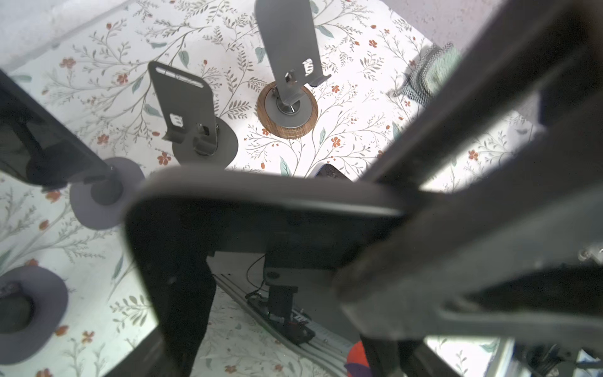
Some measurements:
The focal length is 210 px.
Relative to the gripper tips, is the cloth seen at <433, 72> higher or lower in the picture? In the picture, the cloth seen at <433, 72> appears higher than the gripper tips.
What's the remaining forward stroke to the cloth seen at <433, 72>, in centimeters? Something like 33.8 centimeters.
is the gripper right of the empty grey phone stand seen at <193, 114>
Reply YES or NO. YES
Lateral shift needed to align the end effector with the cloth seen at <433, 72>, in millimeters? Best guess: 250 millimeters right.
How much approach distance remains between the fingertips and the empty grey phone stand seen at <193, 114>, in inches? 6.1 inches along the approach axis.
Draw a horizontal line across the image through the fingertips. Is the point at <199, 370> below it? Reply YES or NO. YES.
